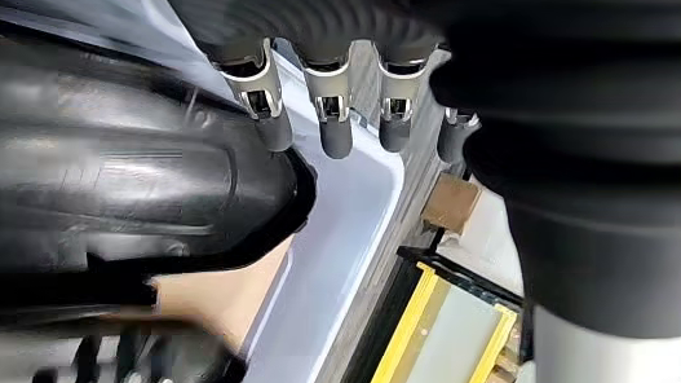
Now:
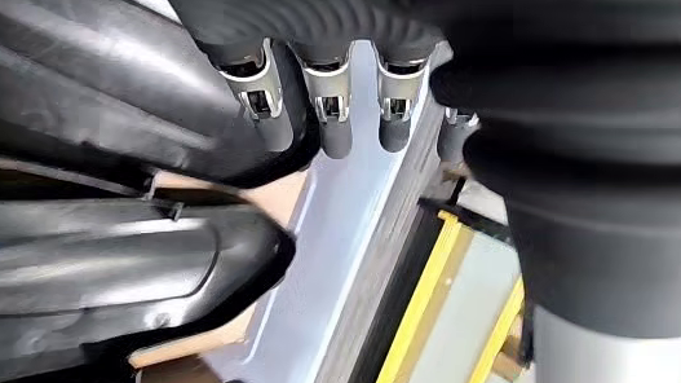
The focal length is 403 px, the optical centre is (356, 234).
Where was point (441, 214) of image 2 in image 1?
[419, 264]
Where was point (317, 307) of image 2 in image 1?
out of view
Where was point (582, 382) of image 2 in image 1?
on the gripper
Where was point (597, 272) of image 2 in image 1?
on the gripper
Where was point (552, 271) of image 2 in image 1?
on the gripper
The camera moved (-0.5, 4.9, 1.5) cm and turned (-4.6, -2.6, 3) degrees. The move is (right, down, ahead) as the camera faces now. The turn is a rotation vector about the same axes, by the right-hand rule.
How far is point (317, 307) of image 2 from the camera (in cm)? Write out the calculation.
In image 1: out of view, so can't triangulate
Depth by eye ~ 40.6 cm
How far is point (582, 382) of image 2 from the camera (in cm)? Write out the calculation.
In image 1: it moves with the camera, so can't triangulate
Depth by eye ~ 6.6 cm
